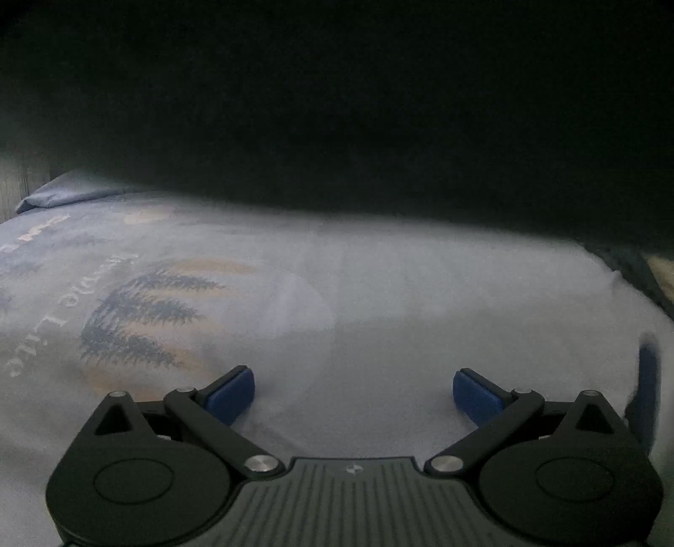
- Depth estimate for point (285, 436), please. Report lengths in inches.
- Roughly 4.9in.
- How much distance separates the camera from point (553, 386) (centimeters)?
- Roughly 15.3cm.
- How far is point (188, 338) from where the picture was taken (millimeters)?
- Roughly 166mm.
